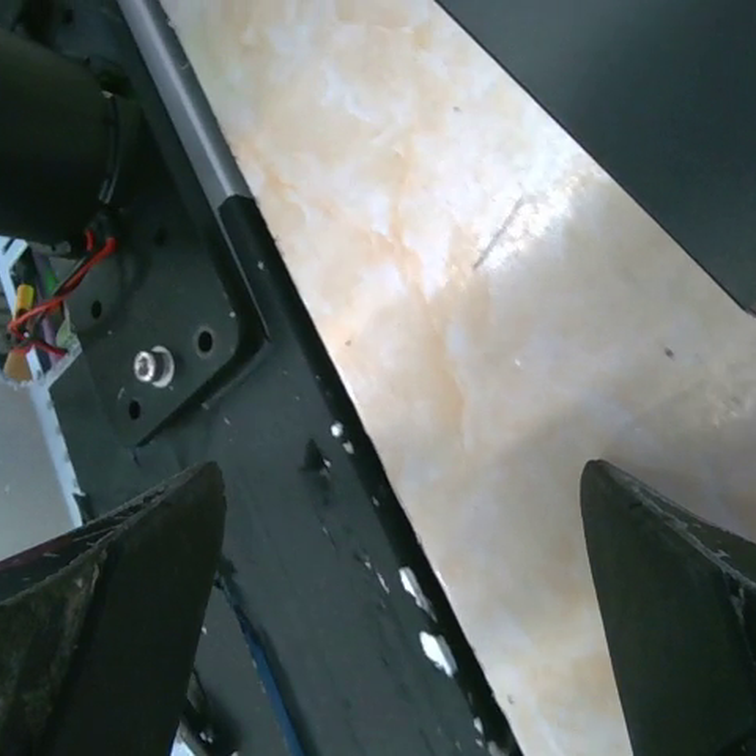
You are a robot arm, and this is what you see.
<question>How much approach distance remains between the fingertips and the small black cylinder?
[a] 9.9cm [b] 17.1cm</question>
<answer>[a]</answer>
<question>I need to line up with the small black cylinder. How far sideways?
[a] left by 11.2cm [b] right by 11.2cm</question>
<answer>[a]</answer>
